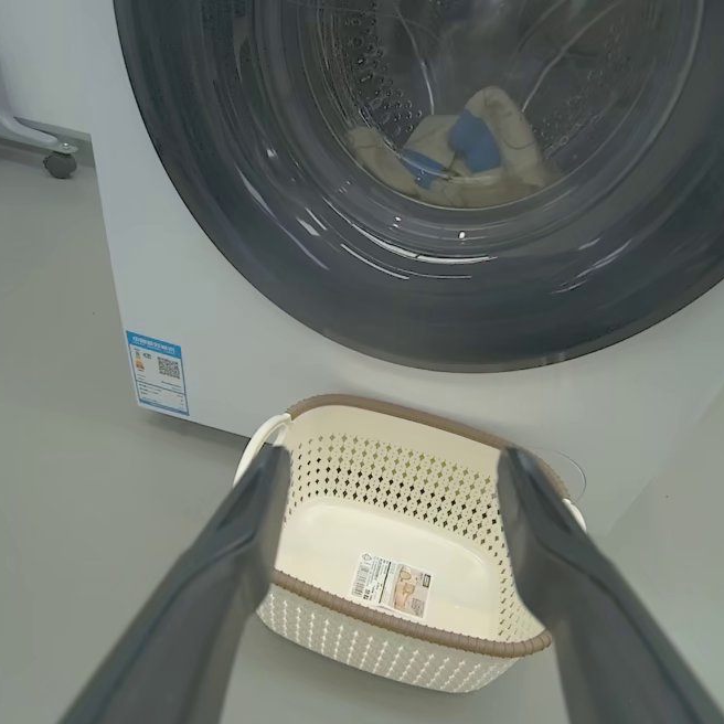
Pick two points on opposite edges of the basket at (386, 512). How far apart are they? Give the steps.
True span ≈ 25.7 cm
Endpoints: (370, 399), (412, 683)
Apparent span = sqrt((412 - 370)^2 + (683 - 399)^2) = 287 px
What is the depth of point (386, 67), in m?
0.47
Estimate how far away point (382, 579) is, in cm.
54.2
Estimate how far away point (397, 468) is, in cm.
57.9
